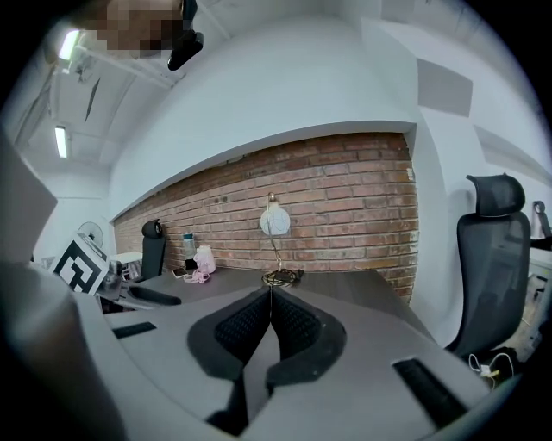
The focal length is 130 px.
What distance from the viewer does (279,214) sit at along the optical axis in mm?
549

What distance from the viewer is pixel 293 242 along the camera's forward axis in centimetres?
65.0

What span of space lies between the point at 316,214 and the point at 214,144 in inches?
26.03

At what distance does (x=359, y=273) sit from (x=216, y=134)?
1020 mm

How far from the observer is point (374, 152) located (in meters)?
0.496

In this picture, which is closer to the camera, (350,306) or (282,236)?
(350,306)

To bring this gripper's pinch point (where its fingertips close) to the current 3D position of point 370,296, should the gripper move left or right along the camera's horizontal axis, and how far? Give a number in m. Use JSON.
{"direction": "right", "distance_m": 0.331}

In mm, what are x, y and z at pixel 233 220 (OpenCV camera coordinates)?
(-245, -6, 761)

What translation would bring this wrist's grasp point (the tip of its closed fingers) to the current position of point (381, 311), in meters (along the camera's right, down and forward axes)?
(0.313, 0.202, 0.156)

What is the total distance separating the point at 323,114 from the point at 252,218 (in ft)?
2.017

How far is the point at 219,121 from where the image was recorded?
0.601 m

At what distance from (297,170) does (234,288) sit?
633 millimetres

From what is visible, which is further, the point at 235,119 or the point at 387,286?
the point at 235,119

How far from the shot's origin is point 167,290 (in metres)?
0.464

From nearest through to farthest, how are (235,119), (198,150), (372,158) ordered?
(372,158) < (235,119) < (198,150)

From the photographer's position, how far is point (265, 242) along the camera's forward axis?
700 mm

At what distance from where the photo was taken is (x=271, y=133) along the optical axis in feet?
1.691

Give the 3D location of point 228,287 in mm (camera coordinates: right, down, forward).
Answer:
(-208, 295, 534)

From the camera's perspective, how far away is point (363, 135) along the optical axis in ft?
1.652

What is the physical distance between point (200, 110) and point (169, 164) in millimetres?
441

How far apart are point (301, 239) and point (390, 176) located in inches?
21.26

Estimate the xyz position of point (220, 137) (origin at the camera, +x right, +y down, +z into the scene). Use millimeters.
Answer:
(-291, -459, 602)

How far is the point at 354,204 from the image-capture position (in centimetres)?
54.8

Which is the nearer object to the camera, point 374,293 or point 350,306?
point 350,306

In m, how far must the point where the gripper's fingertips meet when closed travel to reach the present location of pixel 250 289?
0.471

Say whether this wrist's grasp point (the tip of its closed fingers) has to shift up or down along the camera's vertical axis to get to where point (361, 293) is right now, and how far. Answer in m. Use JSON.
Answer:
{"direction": "down", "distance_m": 0.199}

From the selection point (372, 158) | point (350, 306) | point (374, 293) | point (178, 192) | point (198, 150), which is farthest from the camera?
point (178, 192)
